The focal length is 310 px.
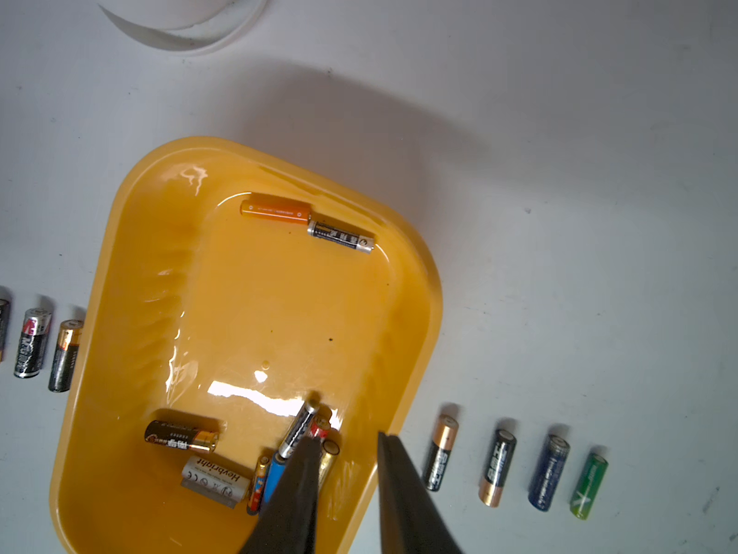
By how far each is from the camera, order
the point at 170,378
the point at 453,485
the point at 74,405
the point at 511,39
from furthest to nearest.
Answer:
the point at 453,485 > the point at 170,378 > the point at 511,39 > the point at 74,405

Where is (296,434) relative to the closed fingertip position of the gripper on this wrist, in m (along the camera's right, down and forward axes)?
(-0.044, 0.052, 0.119)

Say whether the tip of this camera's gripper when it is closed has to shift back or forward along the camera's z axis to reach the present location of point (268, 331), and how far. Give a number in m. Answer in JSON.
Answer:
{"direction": "forward", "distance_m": 0.115}

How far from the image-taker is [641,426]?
232 mm

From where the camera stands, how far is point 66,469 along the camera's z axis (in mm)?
152

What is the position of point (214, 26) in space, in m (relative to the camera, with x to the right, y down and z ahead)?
(-0.096, -0.144, 0.182)

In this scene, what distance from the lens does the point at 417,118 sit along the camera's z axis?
19.6 centimetres

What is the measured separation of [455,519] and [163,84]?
0.349 meters

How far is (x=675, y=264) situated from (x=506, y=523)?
20.3 centimetres

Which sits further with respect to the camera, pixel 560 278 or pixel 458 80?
pixel 560 278

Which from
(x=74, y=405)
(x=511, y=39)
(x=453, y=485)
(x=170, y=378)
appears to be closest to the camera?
(x=74, y=405)

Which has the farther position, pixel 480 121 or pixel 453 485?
pixel 453 485

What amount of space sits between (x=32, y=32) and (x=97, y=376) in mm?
208

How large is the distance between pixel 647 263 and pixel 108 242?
1.016 feet

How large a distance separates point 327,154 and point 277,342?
122 millimetres

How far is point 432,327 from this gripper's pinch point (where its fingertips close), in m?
0.072

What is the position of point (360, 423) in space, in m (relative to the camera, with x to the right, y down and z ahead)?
(-0.006, 0.088, 0.202)

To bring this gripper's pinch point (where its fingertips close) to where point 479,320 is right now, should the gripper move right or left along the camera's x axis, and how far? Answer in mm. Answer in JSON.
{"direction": "right", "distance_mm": 81}

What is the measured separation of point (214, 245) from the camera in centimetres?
20.1

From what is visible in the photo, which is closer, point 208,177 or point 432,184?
point 208,177

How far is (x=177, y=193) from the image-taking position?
0.526 ft

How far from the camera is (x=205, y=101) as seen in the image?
18.8 centimetres

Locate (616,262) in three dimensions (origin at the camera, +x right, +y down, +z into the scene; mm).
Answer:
(158, -8, 214)

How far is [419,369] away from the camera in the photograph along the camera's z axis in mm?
153

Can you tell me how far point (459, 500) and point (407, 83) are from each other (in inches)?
10.72

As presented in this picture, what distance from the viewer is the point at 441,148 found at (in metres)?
0.199

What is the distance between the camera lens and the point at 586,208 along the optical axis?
20.8 centimetres
